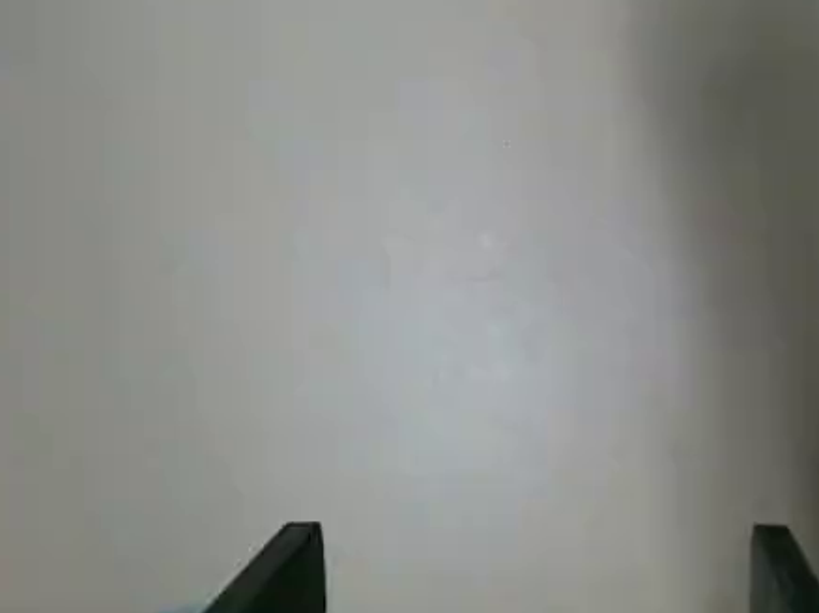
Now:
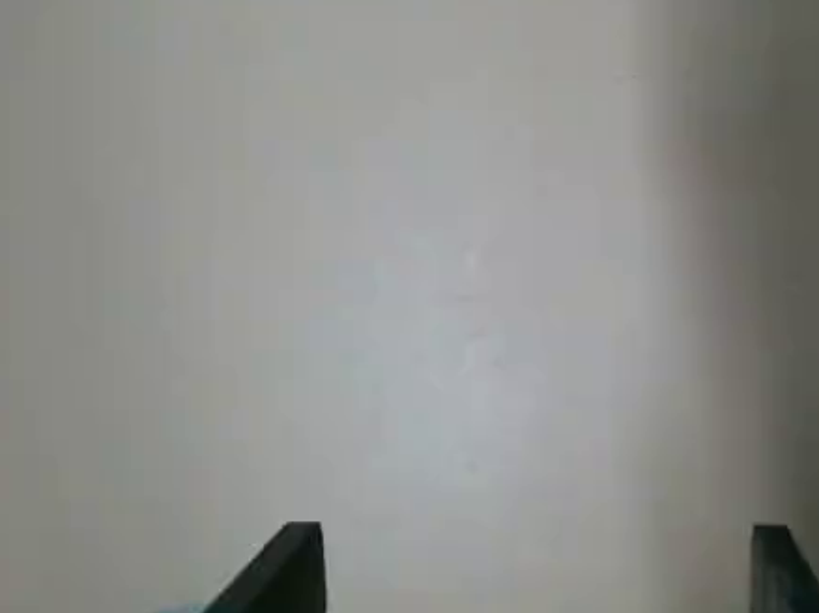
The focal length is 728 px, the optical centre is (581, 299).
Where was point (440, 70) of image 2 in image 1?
[438, 45]
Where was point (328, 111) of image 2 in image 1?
[326, 95]
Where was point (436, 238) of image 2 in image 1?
[445, 219]
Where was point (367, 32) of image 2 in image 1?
[361, 11]
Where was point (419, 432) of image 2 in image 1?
[441, 418]
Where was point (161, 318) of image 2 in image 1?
[172, 318]
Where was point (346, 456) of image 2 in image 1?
[369, 447]
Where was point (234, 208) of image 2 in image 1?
[237, 201]
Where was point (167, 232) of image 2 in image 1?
[171, 231]
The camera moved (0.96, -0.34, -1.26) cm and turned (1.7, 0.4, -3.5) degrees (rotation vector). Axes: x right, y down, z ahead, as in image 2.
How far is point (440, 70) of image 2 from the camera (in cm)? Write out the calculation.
Same point in image 1: (438, 45)
Lens distortion: small
Corrected for the turn = (438, 45) rotated by (-1.7, -0.4, 3.5) degrees = (449, 60)
Disparity in y = 60 − 70 = -10 px
Pixels from centre = 60 − 299 = -239 px
Depth = (focal length × move down − pixels from centre × move ahead) / disparity = (728 × (-0.34) − (-239) × (-1.26)) / (-10) = (-247.52 − 301.14) / (-10) = -548.66 / (-10) = 54.9 cm
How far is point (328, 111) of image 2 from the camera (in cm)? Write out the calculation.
Same point in image 1: (326, 95)
Lens distortion: small
Corrected for the turn = (326, 95) rotated by (-1.7, -0.4, 3.5) degrees = (335, 102)
Disparity in y = 102 − 111 = -9 px, too small to triangulate
Depth ≈ 56.3 cm
